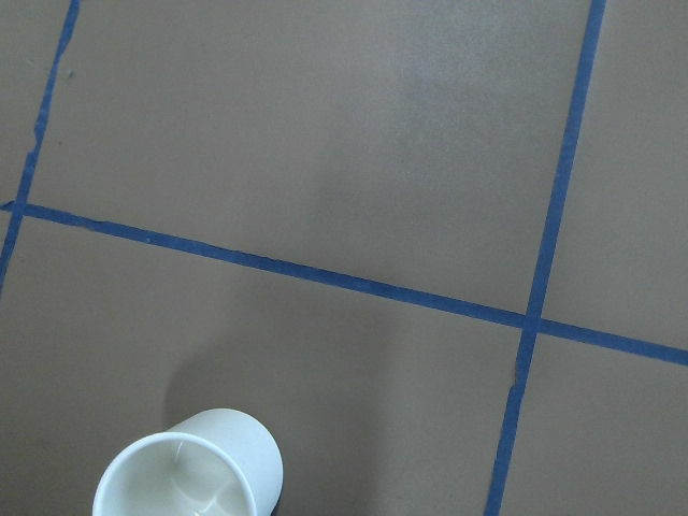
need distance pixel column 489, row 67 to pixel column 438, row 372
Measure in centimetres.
22.2 cm.

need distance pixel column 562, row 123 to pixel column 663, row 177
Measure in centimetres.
7.7 cm.

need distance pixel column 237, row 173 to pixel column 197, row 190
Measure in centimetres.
3.3 cm.

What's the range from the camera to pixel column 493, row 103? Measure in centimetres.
35.7 cm.

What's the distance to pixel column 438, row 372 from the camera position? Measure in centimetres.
34.8 cm.

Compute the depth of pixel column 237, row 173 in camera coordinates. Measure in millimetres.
374 mm.

